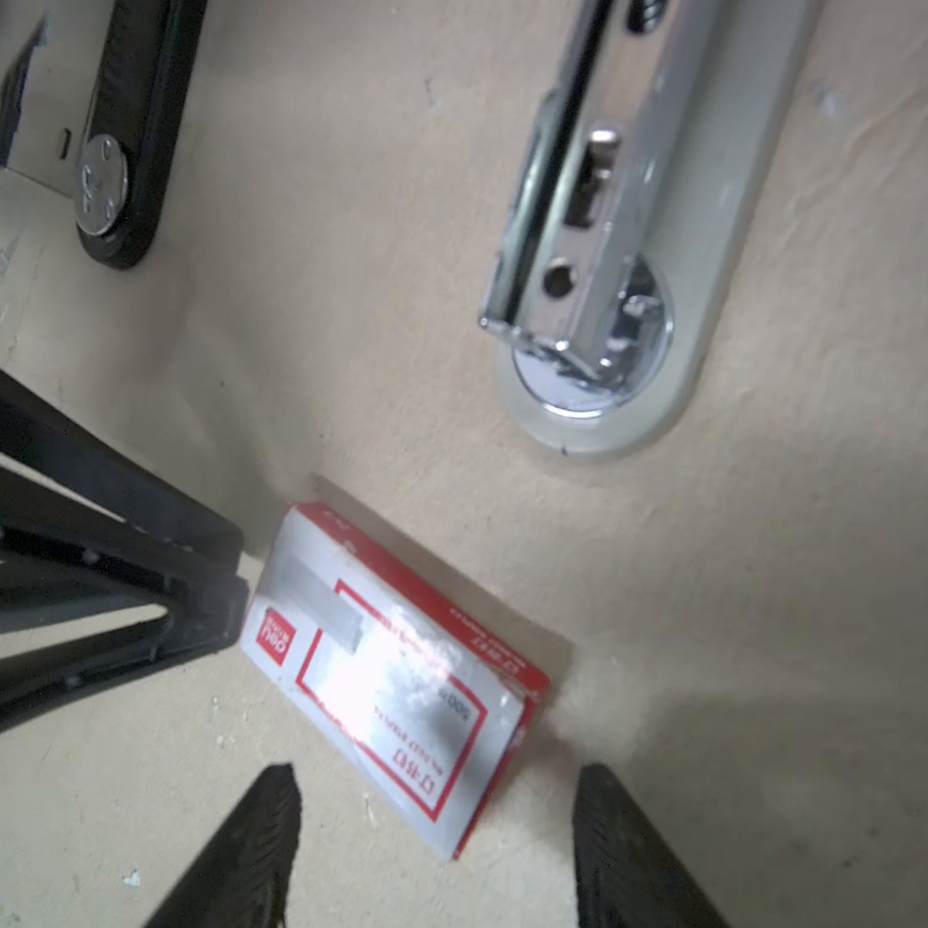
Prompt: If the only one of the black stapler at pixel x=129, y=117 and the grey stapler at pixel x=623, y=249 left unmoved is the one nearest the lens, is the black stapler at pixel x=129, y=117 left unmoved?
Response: No.

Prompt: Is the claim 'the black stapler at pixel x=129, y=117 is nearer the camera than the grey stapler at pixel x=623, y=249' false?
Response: Yes.

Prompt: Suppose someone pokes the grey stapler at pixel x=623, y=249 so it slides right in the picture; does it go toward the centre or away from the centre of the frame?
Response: Away from the centre.

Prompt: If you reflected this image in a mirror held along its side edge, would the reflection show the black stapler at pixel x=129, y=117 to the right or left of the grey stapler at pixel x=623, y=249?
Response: Right.

